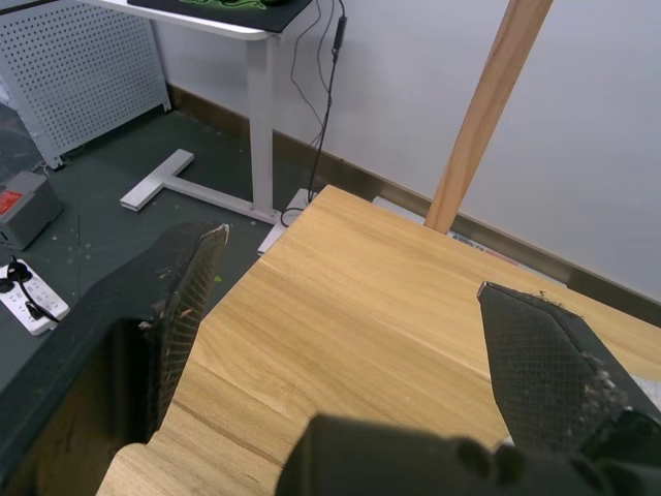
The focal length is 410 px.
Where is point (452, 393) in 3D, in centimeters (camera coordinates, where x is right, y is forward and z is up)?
(7.1, 23.4, -8.5)

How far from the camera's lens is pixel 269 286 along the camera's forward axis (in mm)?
329

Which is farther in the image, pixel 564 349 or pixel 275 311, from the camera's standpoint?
pixel 275 311

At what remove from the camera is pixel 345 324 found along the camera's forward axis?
0.274 metres

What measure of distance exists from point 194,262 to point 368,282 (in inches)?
8.93

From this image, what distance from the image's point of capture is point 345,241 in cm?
32.7

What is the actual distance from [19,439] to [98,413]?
0.049 ft

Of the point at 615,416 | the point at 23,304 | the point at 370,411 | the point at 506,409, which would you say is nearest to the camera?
the point at 615,416

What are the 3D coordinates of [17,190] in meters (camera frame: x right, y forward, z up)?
(-1.021, 1.309, 0.185)

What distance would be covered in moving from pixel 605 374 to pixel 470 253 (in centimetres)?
24.7

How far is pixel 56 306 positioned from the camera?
44.80 inches

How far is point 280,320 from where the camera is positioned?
0.914 feet

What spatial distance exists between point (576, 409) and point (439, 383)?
7.17 inches

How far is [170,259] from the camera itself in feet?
0.244

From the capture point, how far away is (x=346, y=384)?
245 millimetres

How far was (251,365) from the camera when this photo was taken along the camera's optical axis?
10.13 inches

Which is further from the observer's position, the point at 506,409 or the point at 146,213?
the point at 146,213
